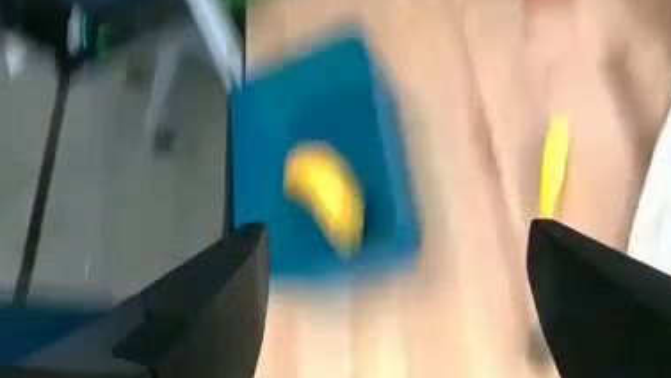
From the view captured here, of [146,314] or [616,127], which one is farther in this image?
[616,127]

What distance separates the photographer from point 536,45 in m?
0.440

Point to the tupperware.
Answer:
(365, 107)

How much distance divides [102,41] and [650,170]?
0.636 m

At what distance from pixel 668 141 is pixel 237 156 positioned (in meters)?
0.309

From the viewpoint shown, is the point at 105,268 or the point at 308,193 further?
the point at 105,268

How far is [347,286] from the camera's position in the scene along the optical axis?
0.443 m

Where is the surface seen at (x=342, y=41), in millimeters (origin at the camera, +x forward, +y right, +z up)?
(451, 6, 117)

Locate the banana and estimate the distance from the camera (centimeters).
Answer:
[323, 195], 44.2 centimeters

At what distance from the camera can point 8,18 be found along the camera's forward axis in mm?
628

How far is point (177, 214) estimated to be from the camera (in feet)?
5.847

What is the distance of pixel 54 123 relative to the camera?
2307 millimetres

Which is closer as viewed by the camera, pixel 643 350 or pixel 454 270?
pixel 643 350

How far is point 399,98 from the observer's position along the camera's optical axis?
0.484 meters

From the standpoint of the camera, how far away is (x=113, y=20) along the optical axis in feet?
2.388

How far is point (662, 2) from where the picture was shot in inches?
15.84

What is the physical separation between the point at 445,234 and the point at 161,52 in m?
1.742

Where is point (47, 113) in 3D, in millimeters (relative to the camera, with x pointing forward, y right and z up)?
(2365, -1180, 313)

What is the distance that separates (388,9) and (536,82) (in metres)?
0.168
